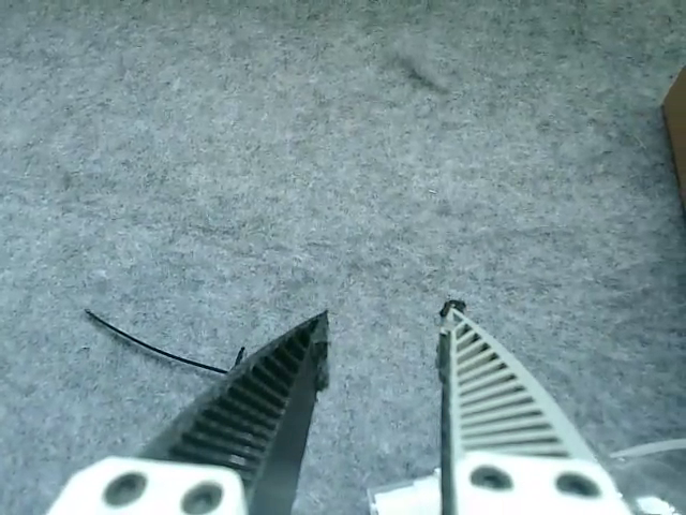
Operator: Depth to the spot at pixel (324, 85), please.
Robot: 24.7 cm
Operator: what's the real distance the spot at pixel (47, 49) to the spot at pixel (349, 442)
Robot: 27.0 cm
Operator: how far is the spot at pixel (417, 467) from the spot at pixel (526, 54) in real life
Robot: 20.1 cm
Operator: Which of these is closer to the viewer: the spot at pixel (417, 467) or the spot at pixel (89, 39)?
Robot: the spot at pixel (417, 467)
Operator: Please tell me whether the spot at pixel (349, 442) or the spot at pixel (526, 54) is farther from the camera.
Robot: the spot at pixel (526, 54)
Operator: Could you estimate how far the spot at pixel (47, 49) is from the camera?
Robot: 27.5 cm
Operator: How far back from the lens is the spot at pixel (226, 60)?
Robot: 26.0 cm
